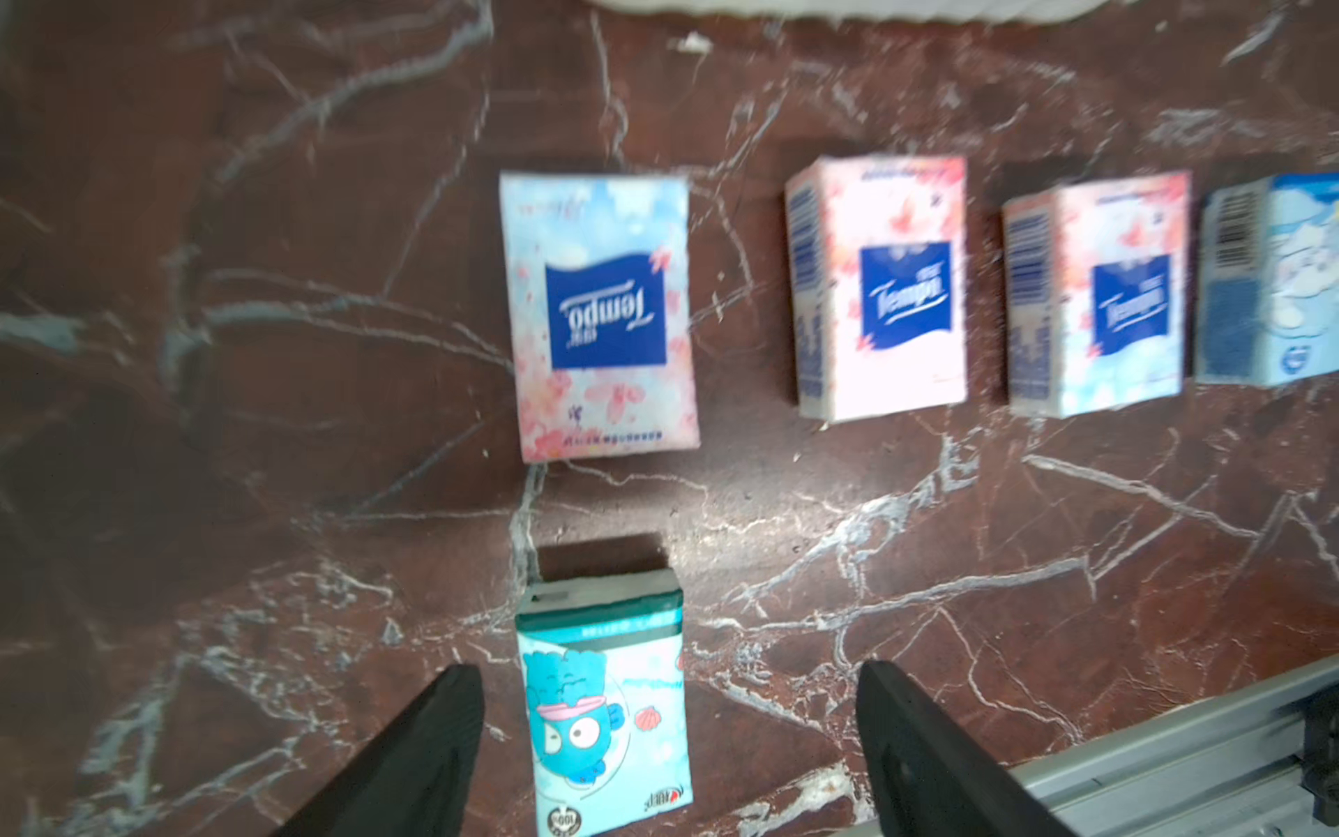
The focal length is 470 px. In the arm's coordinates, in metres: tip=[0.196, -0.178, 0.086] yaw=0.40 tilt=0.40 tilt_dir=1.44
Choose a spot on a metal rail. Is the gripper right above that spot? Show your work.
Metal rail: at (1174, 752)
Going straight down, the gripper lands at: (624, 536)
Offset right in the picture ≈ 0.276 m
Offset up in the picture ≈ -0.129 m
Picture right, in the arm's axes = (cos(yaw), sin(yaw)) = (cos(0.40), sin(0.40)) = (0.921, 0.389)
Picture up, in the arm's axes = (-sin(yaw), cos(yaw)) = (-0.389, 0.921)
Move = offset right × picture right + offset up × picture up = 0.276 × (0.921, 0.389) + (-0.129) × (-0.389, 0.921) = (0.304, -0.011) m
Goal = tip + move = (0.196, -0.178) + (0.304, -0.011) = (0.500, -0.189) m
Length of the move = √(0.304² + (-0.011)²) = 0.304 m
Lined up (within 0.02 m)? 0.304 ≥ 0.02, so no
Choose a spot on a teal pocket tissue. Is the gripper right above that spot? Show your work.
Teal pocket tissue: at (605, 717)
Going straight down, the gripper lands at: (624, 536)
Offset right in the picture ≈ -0.010 m
Offset up in the picture ≈ -0.045 m
Picture right, in the arm's axes = (cos(yaw), sin(yaw)) = (cos(0.40), sin(0.40)) = (0.921, 0.389)
Picture up, in the arm's axes = (-sin(yaw), cos(yaw)) = (-0.389, 0.921)
Move = offset right × picture right + offset up × picture up = -0.010 × (0.921, 0.389) + (-0.045) × (-0.389, 0.921) = (0.008, -0.045) m
Goal = tip + move = (0.196, -0.178) + (0.008, -0.045) = (0.204, -0.223) m
Length of the move = √(0.008² + (-0.045)²) = 0.046 m
Lined up (within 0.02 m)? 0.046 ≥ 0.02, so no
